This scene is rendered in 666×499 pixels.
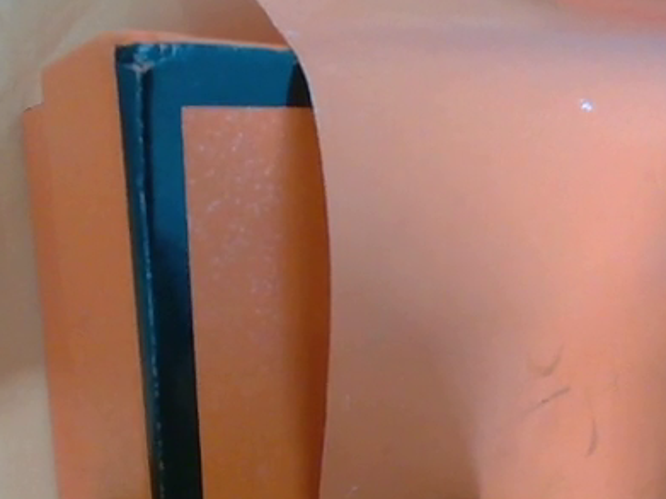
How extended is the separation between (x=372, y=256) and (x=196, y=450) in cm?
2.9

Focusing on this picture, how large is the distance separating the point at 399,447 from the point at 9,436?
0.261ft

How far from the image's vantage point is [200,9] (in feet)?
0.433

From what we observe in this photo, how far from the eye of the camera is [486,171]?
0.085 metres

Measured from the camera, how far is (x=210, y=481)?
6.8 centimetres

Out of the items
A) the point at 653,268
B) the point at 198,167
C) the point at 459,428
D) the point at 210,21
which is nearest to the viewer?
the point at 198,167

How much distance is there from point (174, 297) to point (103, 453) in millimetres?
27

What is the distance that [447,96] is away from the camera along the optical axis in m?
0.082

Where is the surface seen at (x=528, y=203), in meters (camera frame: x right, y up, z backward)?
(0.026, 0.006, -0.091)

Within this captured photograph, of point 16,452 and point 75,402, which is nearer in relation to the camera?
point 75,402

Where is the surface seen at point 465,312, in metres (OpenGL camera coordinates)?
(0.016, -0.008, -0.084)

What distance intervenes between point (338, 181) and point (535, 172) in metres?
0.031

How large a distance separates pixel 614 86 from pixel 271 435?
0.071 m

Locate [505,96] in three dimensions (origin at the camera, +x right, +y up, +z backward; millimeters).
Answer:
(22, 19, -87)

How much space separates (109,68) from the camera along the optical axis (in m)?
0.064

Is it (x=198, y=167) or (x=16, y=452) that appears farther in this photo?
(x=16, y=452)

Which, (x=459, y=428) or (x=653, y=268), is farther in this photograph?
(x=653, y=268)

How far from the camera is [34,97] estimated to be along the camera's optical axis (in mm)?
117

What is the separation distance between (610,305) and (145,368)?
2.89 inches

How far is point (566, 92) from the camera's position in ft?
0.310

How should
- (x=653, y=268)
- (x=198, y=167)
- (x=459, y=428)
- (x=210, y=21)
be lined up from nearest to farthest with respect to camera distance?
(x=198, y=167) < (x=459, y=428) < (x=653, y=268) < (x=210, y=21)

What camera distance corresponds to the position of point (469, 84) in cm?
8.4

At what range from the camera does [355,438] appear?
0.253ft
